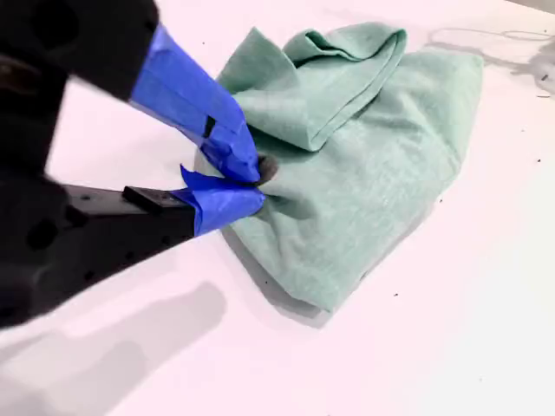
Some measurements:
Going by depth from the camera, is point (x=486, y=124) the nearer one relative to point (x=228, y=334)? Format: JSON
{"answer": false}
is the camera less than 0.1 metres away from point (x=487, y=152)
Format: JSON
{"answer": false}
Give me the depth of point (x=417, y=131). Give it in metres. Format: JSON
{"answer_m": 0.174}
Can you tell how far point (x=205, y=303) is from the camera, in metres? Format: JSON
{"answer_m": 0.136}
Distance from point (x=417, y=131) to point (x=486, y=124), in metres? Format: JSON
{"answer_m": 0.102}
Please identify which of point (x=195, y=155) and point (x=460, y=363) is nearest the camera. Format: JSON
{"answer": "point (x=460, y=363)"}
